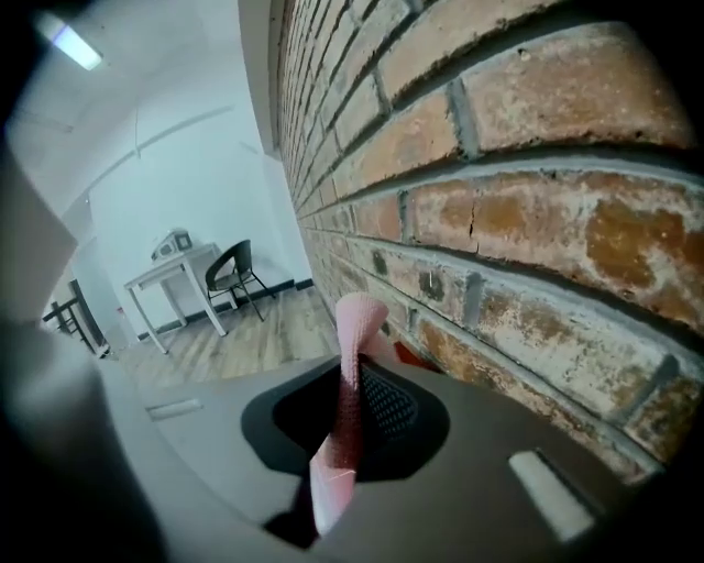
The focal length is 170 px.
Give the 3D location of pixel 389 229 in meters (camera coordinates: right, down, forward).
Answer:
(0.039, -0.049, 0.167)

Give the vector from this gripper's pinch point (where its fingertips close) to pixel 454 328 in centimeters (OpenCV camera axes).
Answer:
(9.1, -1.0, 1.5)

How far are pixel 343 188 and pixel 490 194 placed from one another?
8.43 inches

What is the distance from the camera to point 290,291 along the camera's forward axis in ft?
5.719

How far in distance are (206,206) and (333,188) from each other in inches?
70.15

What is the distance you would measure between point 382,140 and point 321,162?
0.218 m

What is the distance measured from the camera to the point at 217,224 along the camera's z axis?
52.84 inches

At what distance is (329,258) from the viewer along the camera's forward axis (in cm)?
53.0

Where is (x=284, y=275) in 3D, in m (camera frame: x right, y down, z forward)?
(-0.753, -0.008, 1.752)

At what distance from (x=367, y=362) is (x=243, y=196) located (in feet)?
6.063

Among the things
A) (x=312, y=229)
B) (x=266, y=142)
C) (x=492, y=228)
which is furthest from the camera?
(x=266, y=142)

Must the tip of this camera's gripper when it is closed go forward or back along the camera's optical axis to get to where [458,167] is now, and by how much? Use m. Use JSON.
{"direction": "back", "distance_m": 0.029}

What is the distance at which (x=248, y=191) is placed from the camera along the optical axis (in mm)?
1356

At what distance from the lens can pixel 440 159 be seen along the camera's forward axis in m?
0.085

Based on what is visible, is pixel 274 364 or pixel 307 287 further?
pixel 307 287

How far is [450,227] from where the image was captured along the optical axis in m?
0.099

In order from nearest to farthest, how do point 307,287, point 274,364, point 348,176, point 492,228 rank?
point 492,228 → point 348,176 → point 274,364 → point 307,287

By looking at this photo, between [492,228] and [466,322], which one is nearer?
[492,228]

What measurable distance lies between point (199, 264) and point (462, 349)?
211.8cm

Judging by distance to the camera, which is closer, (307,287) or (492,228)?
(492,228)

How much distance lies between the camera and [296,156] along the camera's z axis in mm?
539

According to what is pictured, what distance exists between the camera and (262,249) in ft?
5.191

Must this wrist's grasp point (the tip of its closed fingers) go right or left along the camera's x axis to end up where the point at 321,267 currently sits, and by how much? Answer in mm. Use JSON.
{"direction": "left", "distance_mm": 140}

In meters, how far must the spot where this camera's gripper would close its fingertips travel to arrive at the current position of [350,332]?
0.016

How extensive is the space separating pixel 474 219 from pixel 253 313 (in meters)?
1.762

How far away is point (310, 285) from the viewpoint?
1.774 meters

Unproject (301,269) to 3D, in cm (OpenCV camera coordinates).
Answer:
(-53.5, -6.6, 170.7)
